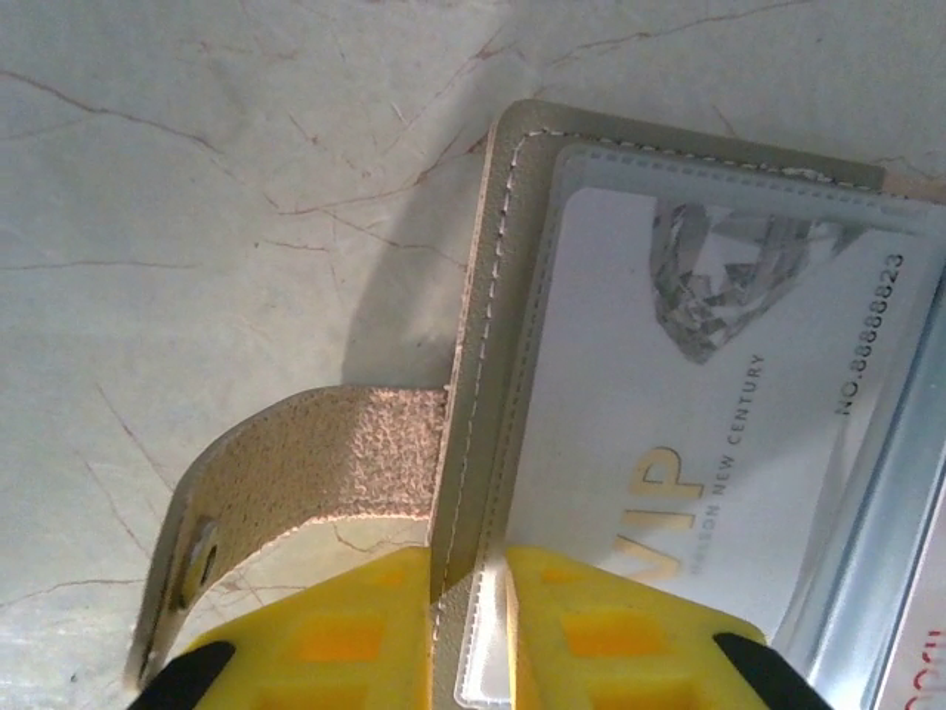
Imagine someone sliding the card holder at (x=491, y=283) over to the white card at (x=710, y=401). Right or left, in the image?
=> Right.
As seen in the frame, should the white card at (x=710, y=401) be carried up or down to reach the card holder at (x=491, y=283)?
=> Up.
